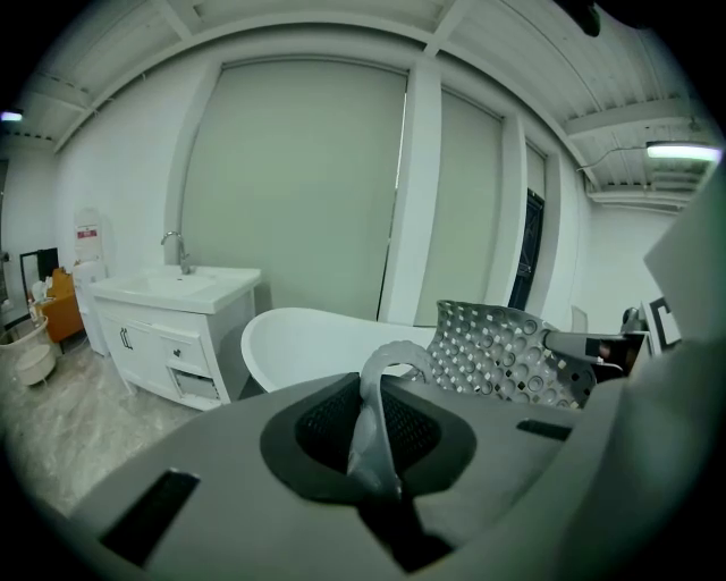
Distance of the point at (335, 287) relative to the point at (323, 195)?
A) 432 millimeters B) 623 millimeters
B) 623 millimeters
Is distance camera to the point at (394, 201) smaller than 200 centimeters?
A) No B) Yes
B) Yes
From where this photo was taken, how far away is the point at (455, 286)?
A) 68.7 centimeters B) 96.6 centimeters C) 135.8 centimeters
C) 135.8 centimeters
